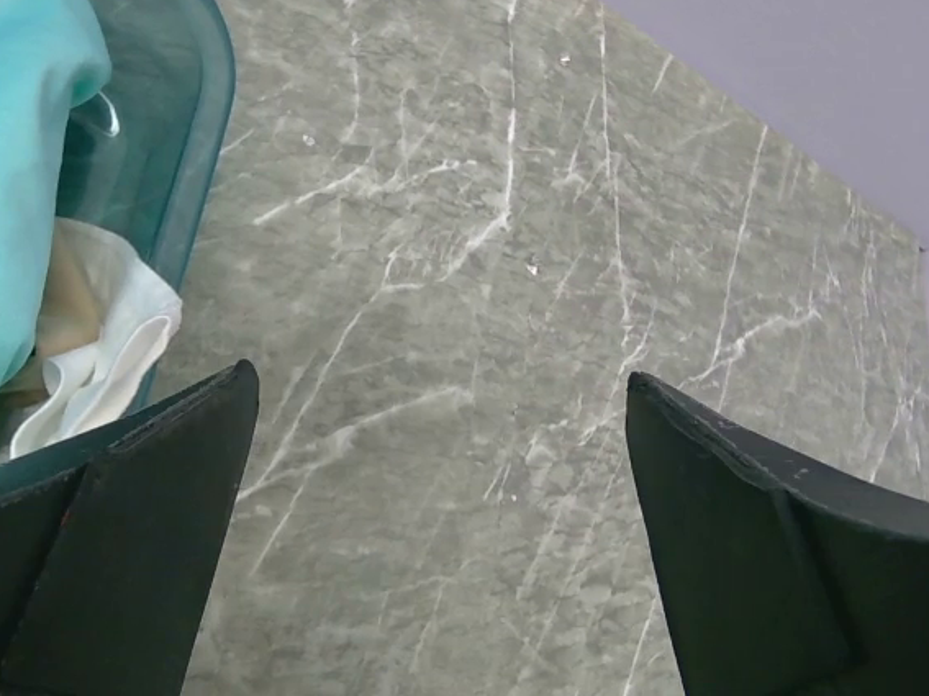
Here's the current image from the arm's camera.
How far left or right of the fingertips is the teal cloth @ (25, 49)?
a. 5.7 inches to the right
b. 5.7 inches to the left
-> b
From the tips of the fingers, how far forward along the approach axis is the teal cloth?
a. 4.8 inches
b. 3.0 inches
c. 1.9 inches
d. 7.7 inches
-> a
